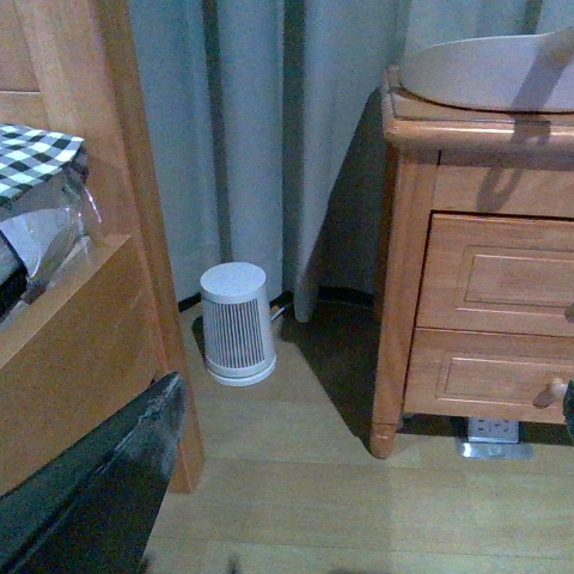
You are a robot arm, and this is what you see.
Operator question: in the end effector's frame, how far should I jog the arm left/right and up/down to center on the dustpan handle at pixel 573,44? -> Right by 18.9 centimeters, then up by 5.2 centimeters
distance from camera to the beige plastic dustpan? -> 43.1 centimeters
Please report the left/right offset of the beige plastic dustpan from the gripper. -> Right by 20.2 centimeters
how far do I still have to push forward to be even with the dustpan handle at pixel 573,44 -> 35.7 centimeters
